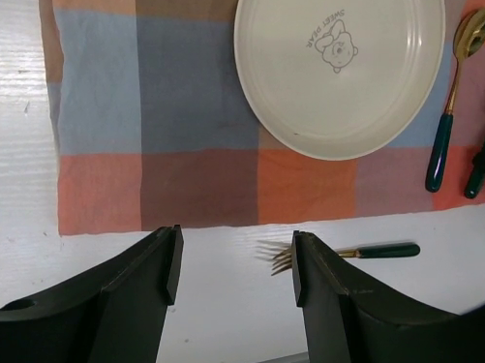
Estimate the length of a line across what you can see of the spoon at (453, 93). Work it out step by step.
Physical span ≈ 16.9 cm
Edges: (426, 178), (480, 9)
Span in the image = √((480 − 426)² + (178 − 9)²) = 177 px
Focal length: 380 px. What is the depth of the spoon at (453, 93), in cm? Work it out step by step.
Distance = focal length × physical span ÷ span in the image = 380 × 16.9 ÷ 177 = 36.3 cm
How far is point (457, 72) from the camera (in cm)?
38.0
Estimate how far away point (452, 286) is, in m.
0.482
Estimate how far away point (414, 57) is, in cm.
35.3
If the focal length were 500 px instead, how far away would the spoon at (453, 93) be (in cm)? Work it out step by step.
Distance = focal length × physical span ÷ span in the image = 500 × 16.9 ÷ 177 = 47.7 cm
